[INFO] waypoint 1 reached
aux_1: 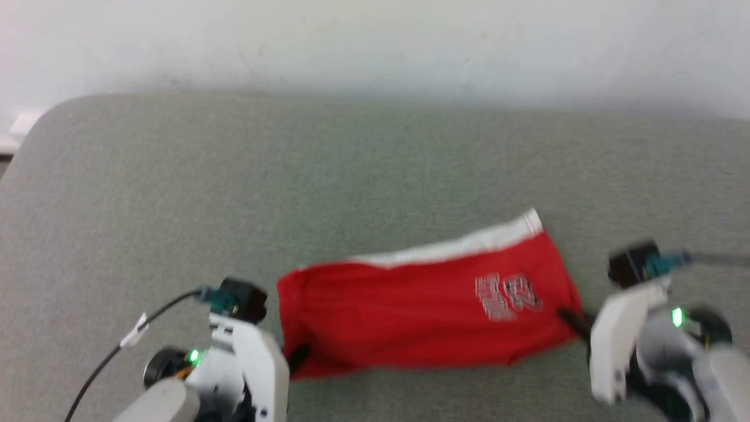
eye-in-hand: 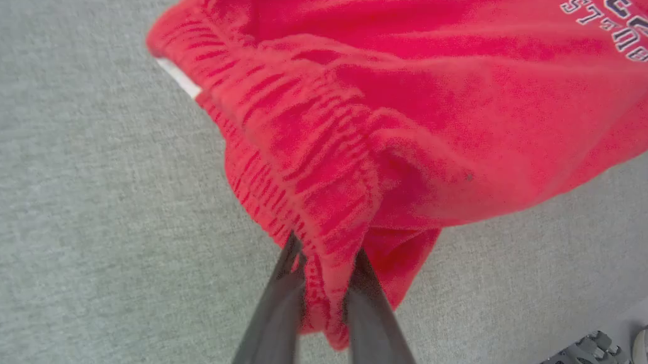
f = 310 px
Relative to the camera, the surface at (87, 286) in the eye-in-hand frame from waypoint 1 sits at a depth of 12.2 cm.
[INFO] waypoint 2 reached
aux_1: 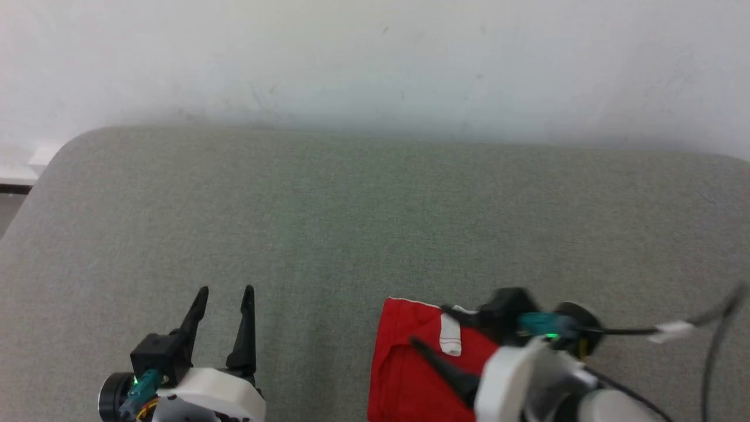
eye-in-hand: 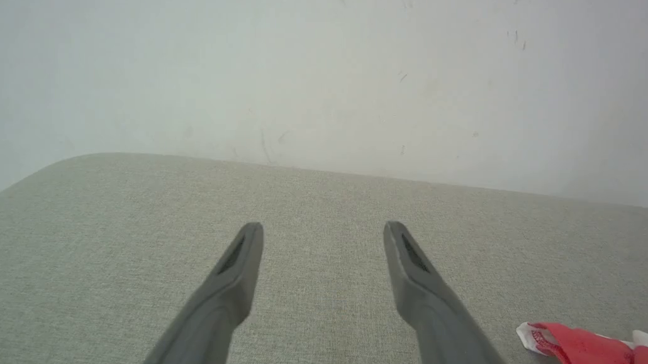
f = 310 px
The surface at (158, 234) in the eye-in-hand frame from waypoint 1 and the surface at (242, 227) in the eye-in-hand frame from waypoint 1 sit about 3.3 cm from each other.
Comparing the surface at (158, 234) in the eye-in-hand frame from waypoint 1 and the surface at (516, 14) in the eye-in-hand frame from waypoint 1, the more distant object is the surface at (516, 14) in the eye-in-hand frame from waypoint 1.
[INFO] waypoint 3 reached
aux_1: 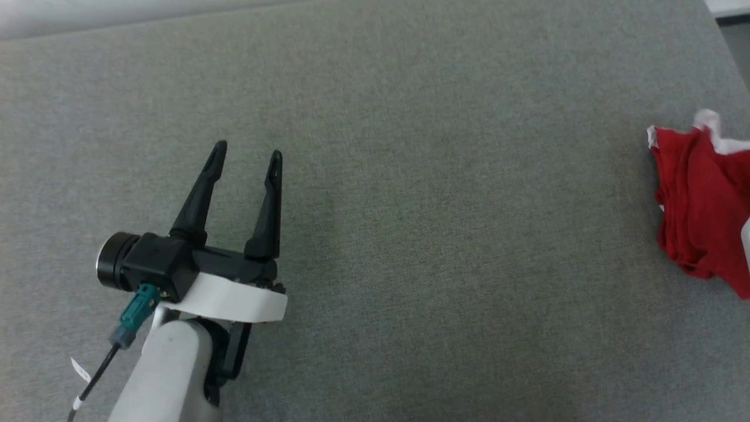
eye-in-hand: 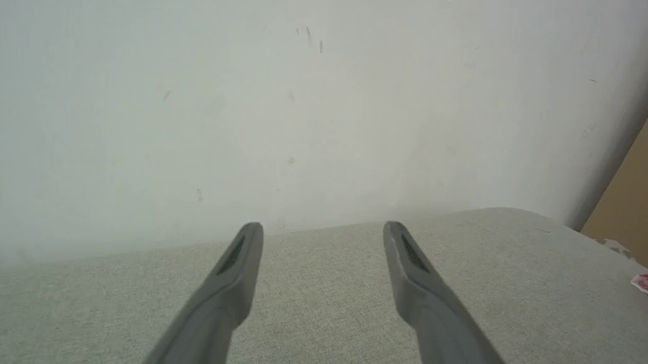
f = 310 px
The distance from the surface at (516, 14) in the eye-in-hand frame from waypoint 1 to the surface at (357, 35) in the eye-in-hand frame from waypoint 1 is 10.7 cm.
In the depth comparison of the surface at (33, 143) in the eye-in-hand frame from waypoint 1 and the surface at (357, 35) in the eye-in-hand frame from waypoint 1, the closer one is the surface at (33, 143) in the eye-in-hand frame from waypoint 1.
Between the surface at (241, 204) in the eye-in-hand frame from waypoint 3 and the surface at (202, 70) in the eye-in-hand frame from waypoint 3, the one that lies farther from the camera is the surface at (241, 204) in the eye-in-hand frame from waypoint 3.
